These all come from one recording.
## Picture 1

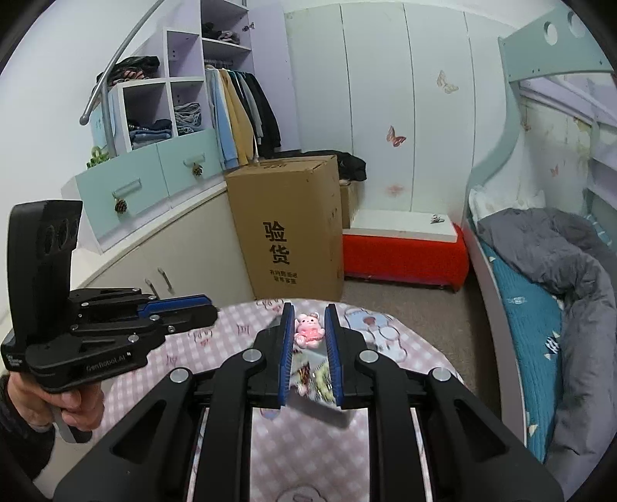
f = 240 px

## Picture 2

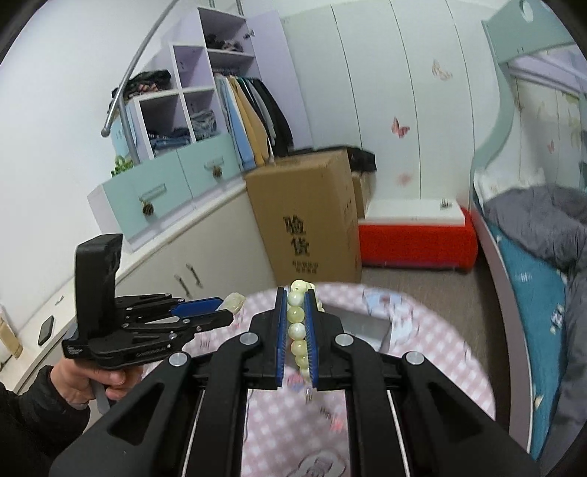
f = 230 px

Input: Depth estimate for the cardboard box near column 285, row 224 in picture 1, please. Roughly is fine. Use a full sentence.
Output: The cardboard box near column 285, row 224 in picture 1 is at a depth of 1003 mm.
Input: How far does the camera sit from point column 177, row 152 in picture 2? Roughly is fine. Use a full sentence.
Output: The distance from the camera to point column 177, row 152 in picture 2 is 850 mm.
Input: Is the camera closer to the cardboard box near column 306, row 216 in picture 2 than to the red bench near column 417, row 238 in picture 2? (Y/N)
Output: Y
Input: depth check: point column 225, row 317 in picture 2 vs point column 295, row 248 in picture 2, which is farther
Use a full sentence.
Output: Measured from the camera, the farther of point column 225, row 317 in picture 2 and point column 295, row 248 in picture 2 is point column 295, row 248 in picture 2.
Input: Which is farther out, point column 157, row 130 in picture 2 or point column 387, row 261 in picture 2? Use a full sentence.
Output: For point column 157, row 130 in picture 2 versus point column 387, row 261 in picture 2, the deeper object is point column 387, row 261 in picture 2.
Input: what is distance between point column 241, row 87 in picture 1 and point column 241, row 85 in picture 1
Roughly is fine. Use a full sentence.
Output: Point column 241, row 87 in picture 1 and point column 241, row 85 in picture 1 are 17 mm apart.
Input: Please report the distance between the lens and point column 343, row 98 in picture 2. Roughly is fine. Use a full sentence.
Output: Relative to the camera, point column 343, row 98 in picture 2 sits at a depth of 1267 mm.
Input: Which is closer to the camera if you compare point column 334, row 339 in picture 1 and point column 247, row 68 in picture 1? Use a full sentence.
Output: Comparing how far point column 334, row 339 in picture 1 and point column 247, row 68 in picture 1 are from the camera, the nearer is point column 334, row 339 in picture 1.
